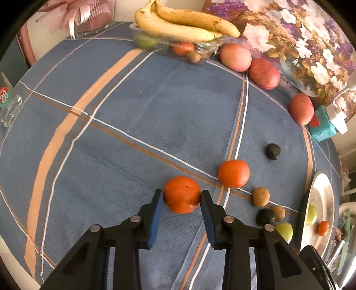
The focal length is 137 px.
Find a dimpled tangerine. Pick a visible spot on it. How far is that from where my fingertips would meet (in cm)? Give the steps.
Where the fingertips would meet: pixel (179, 192), depth ≈ 13.1 cm
Dimpled tangerine: pixel (182, 194), depth ≈ 11.6 cm
Ahead = object depth − fingertip depth = 11.6 − 13.1 = -1.5 cm
Right of the fingertips ≈ 0.3 cm
Down from the fingertips ≈ -0.2 cm
Straight-line distance = √(ahead² + right² + down²) = √((-1.5)² + 0.3² + (-0.2)²) = 1.5 cm
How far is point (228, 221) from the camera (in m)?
0.073
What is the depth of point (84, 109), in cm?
14.9
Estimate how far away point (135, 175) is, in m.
0.139
